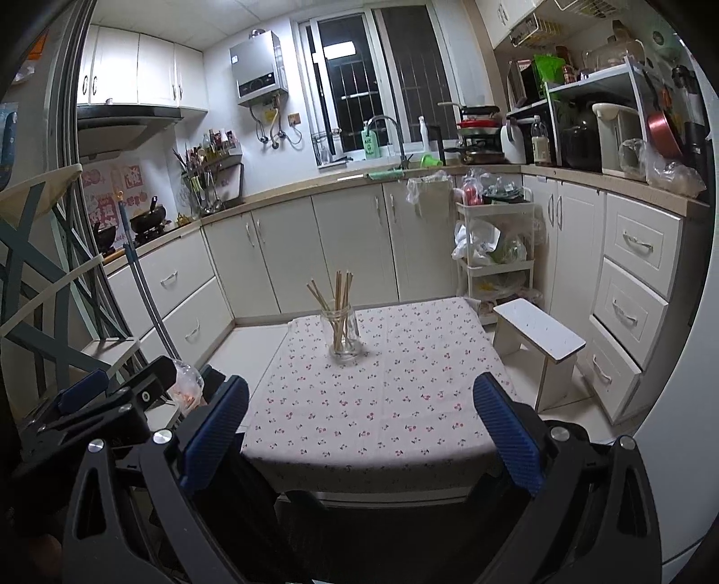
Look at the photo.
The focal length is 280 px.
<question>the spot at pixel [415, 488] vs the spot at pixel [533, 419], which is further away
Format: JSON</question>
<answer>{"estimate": "spot at pixel [415, 488]"}</answer>
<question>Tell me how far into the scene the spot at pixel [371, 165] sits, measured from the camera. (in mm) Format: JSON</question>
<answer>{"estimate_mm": 1753}</answer>
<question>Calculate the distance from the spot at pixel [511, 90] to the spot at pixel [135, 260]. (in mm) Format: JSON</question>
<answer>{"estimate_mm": 2277}</answer>
